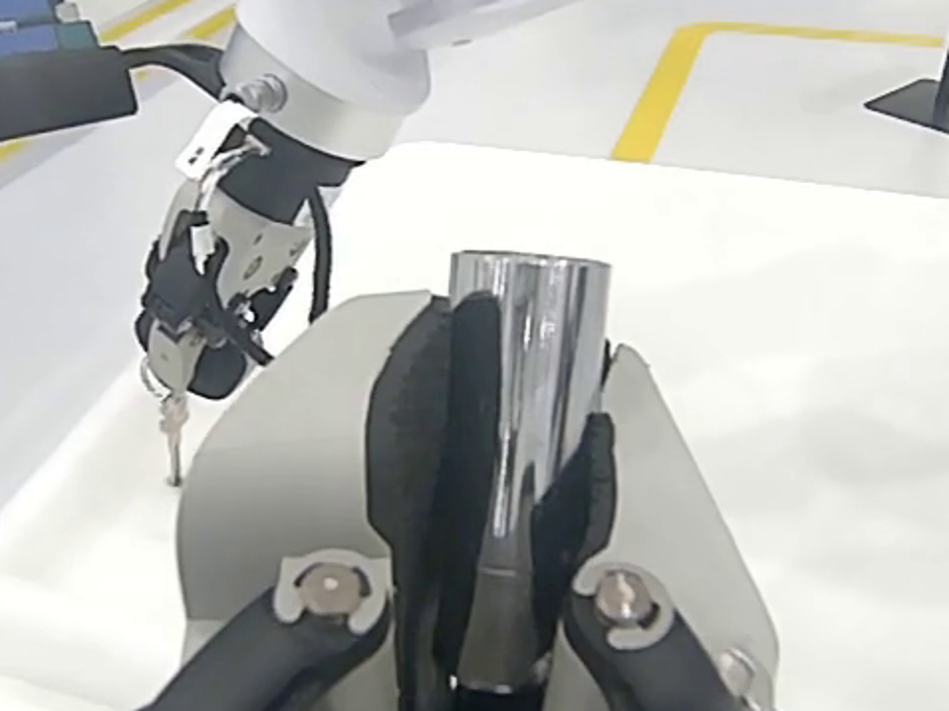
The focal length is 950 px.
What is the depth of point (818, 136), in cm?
237.2
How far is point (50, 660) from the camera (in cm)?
40.4
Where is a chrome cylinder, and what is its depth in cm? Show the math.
Location: (546, 300)
Opposite edges: (530, 255), (530, 686)
Span in the image = 686 - 255 = 431 px
Actual span ≈ 5.1 cm
Distance from the camera = focal length × actual span / span in the image = 950 × 5.1 / 431 = 11.2 cm
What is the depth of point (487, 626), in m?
0.114
